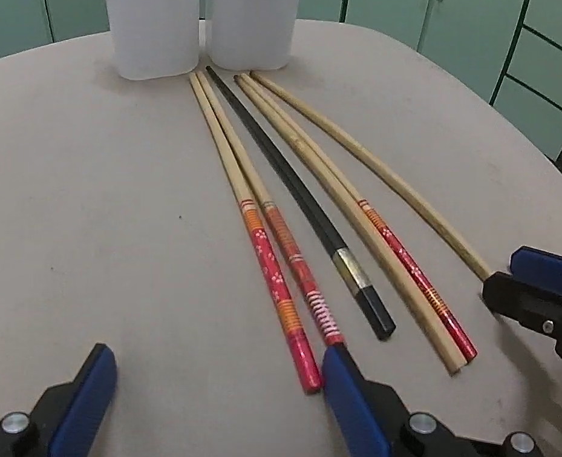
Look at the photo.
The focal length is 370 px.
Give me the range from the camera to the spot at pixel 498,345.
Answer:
about 13.7 centimeters
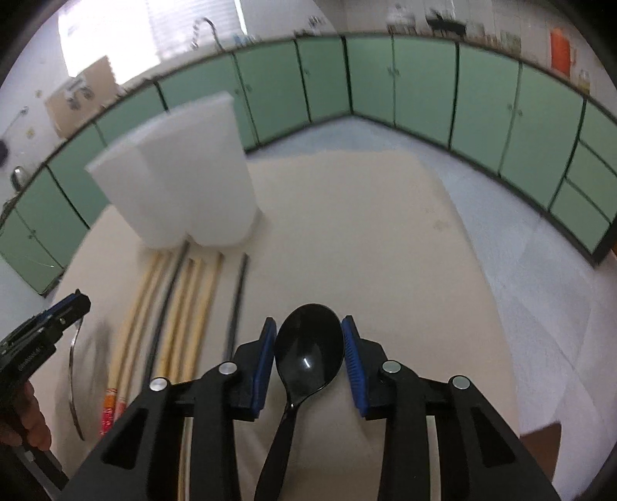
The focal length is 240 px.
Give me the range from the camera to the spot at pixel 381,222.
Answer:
about 20.6 centimeters
